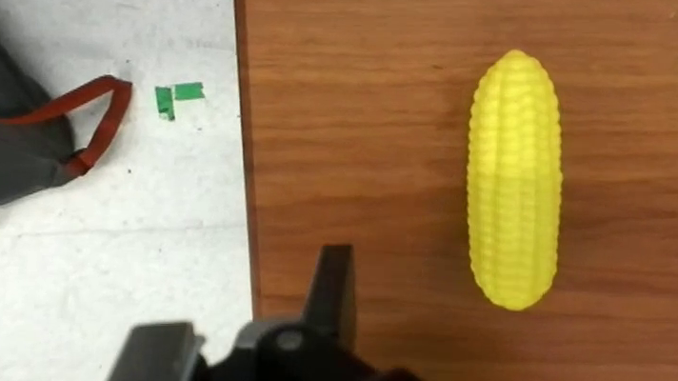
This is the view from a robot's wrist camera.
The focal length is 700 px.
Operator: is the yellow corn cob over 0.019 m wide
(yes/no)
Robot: yes
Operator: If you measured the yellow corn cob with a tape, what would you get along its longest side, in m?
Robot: ~0.089 m
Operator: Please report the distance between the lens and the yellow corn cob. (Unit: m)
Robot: ~0.227 m
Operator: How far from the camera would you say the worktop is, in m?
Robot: ~0.259 m
